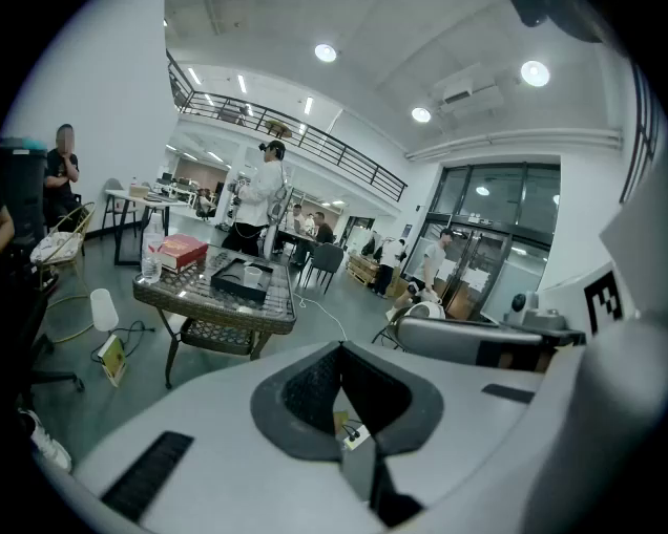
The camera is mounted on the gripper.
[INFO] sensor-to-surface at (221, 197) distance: 3.22 meters
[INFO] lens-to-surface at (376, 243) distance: 5.46 meters
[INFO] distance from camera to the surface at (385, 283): 3.56 meters
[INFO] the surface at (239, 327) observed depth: 0.47 meters
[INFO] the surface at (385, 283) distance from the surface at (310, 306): 2.17 meters
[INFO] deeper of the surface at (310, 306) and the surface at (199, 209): the surface at (199, 209)
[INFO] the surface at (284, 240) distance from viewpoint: 3.27 meters
